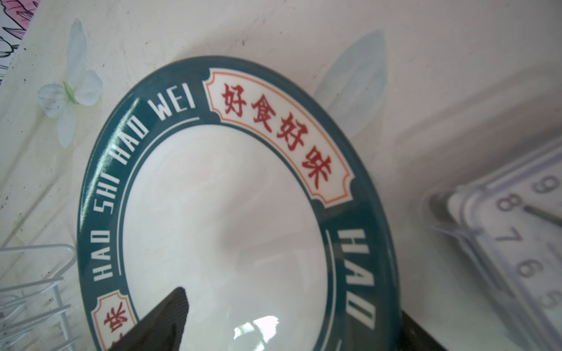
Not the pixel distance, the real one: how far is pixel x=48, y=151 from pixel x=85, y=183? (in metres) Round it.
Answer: Around 0.14 m.
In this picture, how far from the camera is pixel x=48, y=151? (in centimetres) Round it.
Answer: The depth is 22 cm.
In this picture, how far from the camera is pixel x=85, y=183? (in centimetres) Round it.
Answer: It's roughly 14 cm from the lens.
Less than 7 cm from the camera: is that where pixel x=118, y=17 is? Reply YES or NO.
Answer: NO.
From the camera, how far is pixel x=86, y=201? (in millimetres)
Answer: Pixel x=86, y=201 sits about 140 mm away.
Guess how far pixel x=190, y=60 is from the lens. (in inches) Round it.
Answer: Looks like 4 in.
